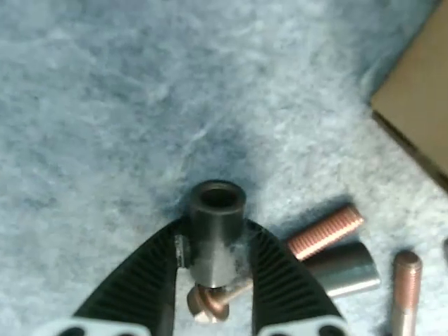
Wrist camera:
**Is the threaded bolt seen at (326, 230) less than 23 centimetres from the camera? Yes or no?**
Yes.

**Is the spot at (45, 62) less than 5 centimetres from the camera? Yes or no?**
No.

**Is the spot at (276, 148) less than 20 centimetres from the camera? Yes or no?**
Yes.

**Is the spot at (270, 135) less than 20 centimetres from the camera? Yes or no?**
Yes.

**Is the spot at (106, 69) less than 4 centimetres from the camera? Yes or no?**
No.

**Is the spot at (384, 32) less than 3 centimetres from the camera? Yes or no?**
No.

